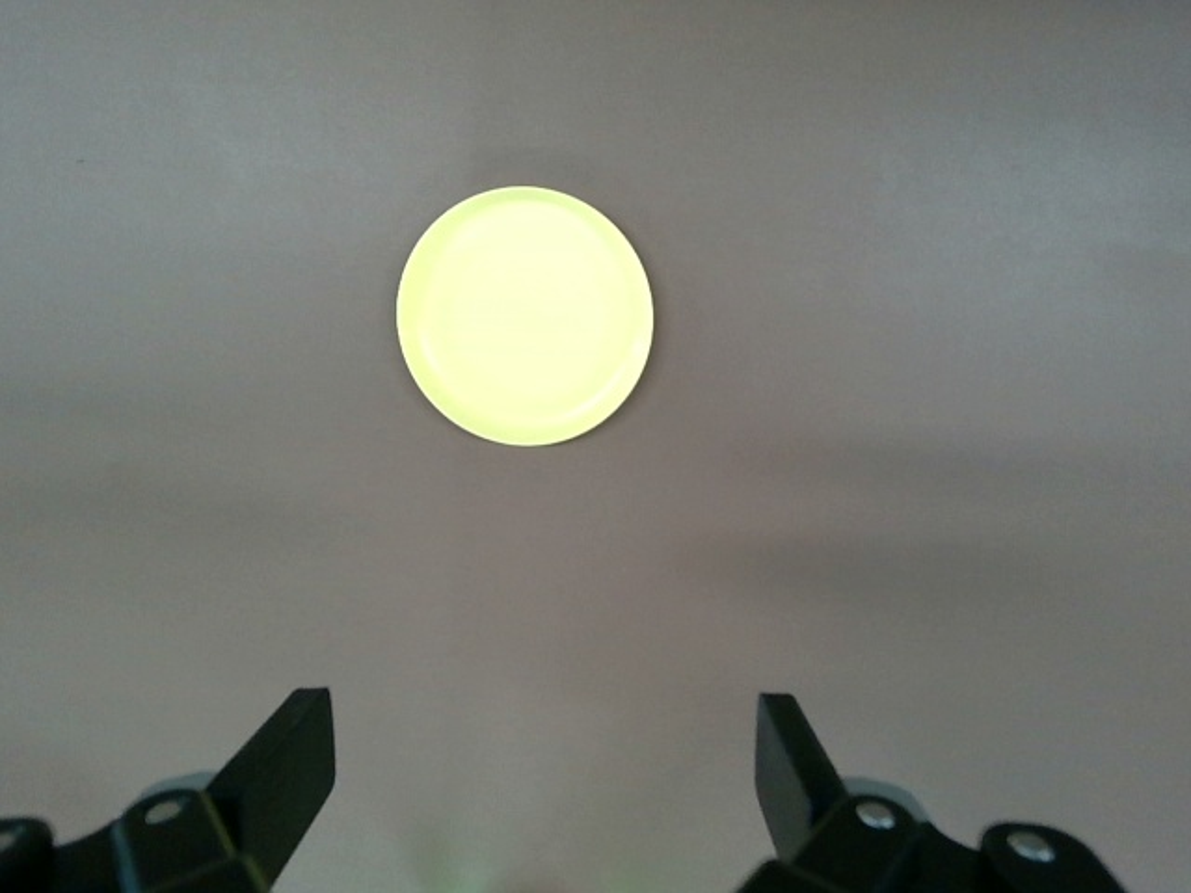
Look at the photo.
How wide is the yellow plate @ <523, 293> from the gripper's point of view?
For the yellow plate @ <523, 293>, the width is 0.186 metres.
